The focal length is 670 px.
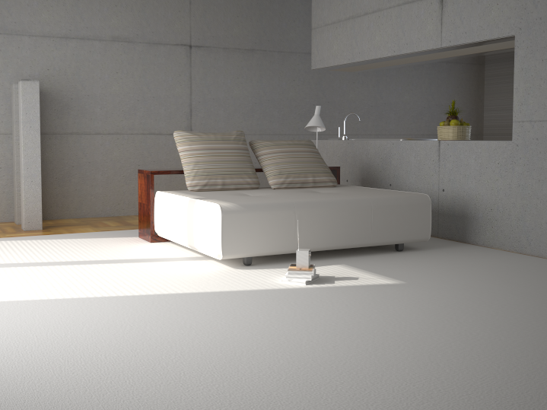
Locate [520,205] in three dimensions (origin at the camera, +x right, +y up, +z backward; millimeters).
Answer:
(2218, 3, -6147)

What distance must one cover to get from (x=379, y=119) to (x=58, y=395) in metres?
8.77

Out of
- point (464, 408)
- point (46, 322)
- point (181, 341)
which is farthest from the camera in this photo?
point (46, 322)

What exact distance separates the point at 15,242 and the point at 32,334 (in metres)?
3.37

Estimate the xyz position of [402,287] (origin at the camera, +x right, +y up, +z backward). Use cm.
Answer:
(90, -57, -476)

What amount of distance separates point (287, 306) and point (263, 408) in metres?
1.59

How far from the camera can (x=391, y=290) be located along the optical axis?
15.3ft

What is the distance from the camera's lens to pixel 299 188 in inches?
273

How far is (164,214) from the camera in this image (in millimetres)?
6330

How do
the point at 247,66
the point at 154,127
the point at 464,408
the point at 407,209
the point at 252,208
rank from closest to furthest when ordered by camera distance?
the point at 464,408 → the point at 252,208 → the point at 407,209 → the point at 154,127 → the point at 247,66

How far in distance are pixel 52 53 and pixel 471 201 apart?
5328 mm

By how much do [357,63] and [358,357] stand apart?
224 inches

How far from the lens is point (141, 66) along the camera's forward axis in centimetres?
887

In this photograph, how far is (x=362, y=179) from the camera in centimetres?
821

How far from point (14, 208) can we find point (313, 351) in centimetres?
583

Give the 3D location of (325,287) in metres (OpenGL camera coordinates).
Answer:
(0.36, -0.57, -4.74)

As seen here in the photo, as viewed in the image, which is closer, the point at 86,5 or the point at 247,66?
the point at 86,5

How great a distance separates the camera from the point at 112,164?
8.81 meters

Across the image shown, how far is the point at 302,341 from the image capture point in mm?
3485

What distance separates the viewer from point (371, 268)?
5409mm

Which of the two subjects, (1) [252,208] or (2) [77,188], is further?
(2) [77,188]

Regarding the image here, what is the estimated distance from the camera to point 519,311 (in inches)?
162

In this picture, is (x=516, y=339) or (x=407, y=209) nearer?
(x=516, y=339)
